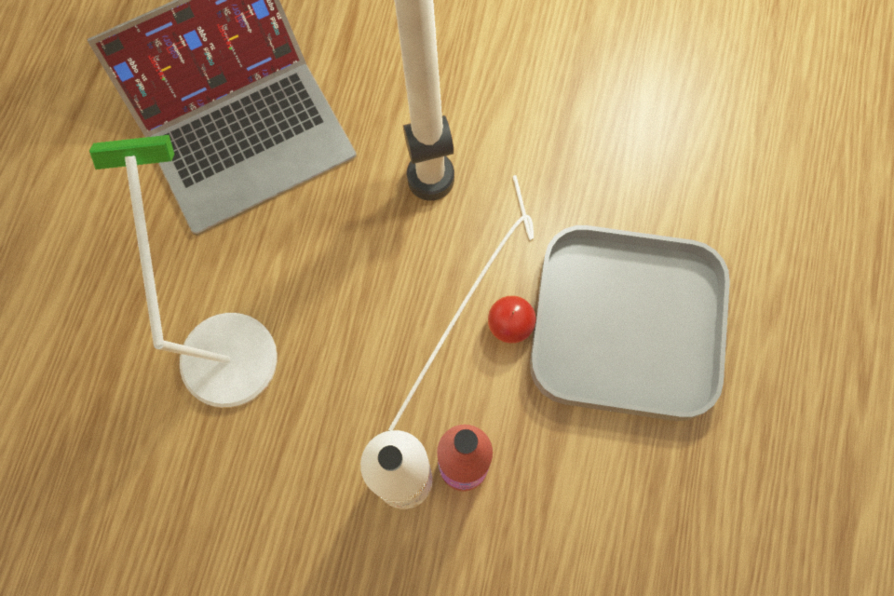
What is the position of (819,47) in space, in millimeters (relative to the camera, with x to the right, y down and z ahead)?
(672, -452, 1563)

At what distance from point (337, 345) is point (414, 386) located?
0.475 ft

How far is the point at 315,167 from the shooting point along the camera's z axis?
1491 mm

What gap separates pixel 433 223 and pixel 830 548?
80.3 centimetres

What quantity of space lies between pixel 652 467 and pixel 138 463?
31.70 inches

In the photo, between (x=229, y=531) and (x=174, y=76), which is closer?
(x=229, y=531)

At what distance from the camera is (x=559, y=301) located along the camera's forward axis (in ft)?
4.68

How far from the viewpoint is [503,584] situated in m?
1.30

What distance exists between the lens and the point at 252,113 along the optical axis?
1.52 meters

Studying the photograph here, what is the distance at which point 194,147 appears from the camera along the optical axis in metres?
1.50

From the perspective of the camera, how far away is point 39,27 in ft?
5.22

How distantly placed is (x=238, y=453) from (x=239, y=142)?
53.5cm

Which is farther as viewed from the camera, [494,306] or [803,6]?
[803,6]

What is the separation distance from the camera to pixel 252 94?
1.53 m

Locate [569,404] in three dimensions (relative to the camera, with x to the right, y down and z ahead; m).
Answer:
(0.195, 0.169, 1.375)

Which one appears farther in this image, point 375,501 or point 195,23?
point 195,23

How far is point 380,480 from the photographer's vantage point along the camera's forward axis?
108.9cm
